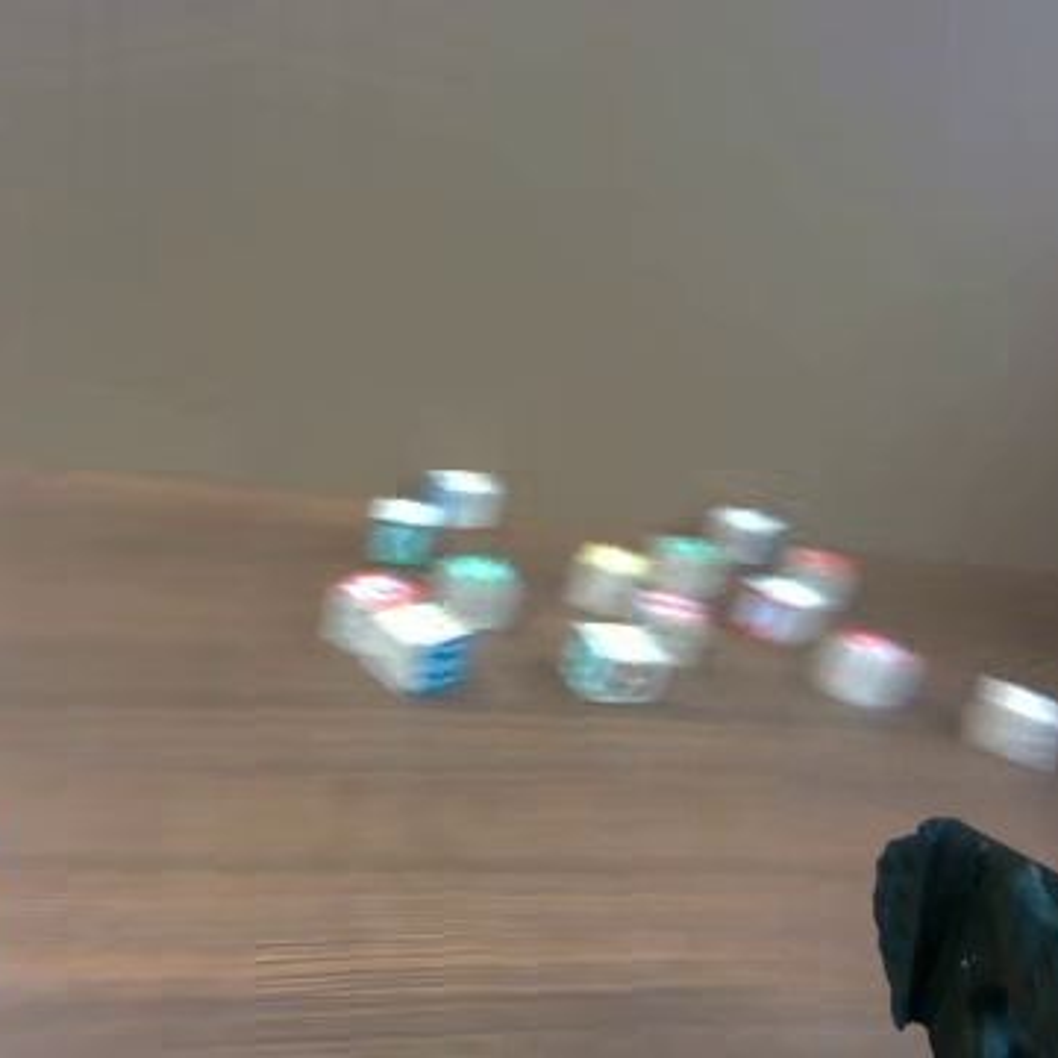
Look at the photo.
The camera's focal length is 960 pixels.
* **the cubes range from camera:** 47.4 centimetres.
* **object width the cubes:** 4.0 centimetres.
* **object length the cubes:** 5.7 centimetres.
